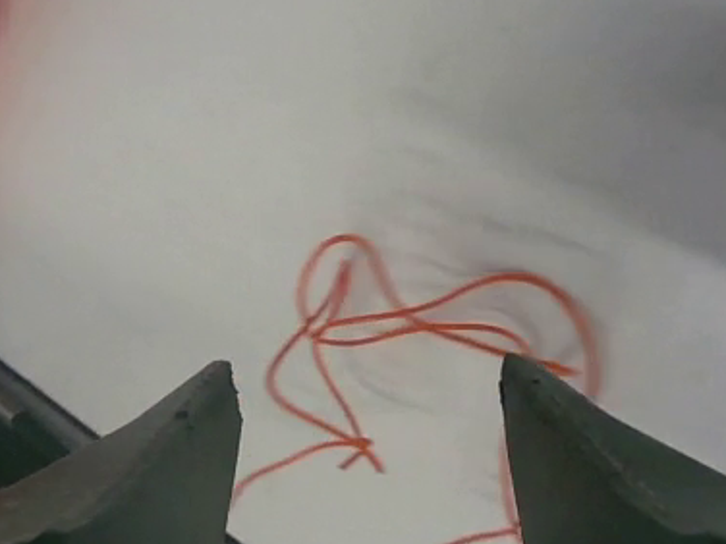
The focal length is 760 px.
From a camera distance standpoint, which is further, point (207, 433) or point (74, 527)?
point (207, 433)

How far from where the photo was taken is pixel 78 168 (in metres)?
0.320

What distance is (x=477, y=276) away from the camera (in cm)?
21.2

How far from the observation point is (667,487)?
8.1cm

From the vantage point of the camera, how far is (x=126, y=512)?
8.2 cm

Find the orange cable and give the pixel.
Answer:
[412,315]

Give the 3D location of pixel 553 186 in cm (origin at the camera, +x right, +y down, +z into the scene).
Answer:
(4.8, -2.2, 18.9)

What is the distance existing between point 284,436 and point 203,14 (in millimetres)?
156

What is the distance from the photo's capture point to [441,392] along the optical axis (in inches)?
9.24

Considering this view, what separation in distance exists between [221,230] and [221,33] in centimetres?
6.9

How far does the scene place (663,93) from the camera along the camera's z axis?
166 millimetres

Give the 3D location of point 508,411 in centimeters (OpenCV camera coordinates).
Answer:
(2.8, 2.6, 14.2)

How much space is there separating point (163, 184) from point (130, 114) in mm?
29

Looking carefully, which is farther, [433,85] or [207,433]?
[433,85]

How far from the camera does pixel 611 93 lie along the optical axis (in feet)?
0.568

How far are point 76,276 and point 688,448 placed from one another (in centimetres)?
27.2

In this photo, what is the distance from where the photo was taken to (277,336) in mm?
275

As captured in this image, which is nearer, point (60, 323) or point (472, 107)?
point (472, 107)
